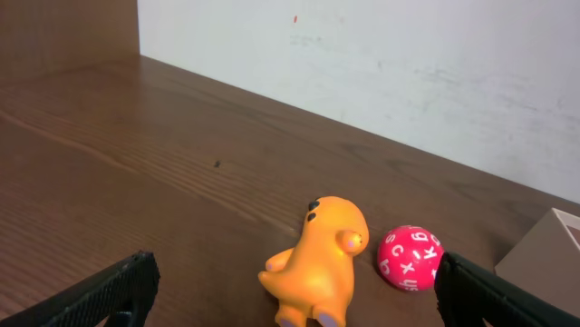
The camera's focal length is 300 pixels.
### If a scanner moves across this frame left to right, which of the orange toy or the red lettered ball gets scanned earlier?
The orange toy

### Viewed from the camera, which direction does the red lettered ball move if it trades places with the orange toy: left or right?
Left

